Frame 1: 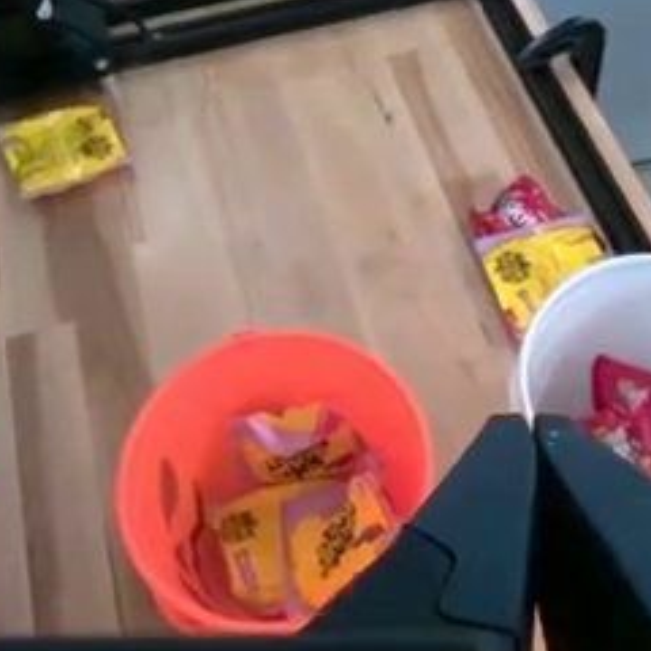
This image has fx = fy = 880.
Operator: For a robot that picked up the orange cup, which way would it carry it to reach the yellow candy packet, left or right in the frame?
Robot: Left
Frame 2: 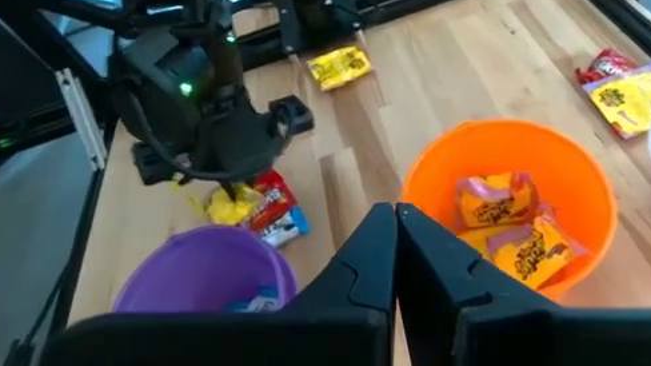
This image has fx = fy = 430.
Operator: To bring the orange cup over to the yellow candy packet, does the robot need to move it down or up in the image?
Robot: Up
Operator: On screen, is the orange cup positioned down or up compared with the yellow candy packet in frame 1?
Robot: Down
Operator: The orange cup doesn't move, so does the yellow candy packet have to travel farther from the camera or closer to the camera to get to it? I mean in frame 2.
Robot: Closer
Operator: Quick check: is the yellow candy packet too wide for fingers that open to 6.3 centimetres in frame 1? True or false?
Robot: True
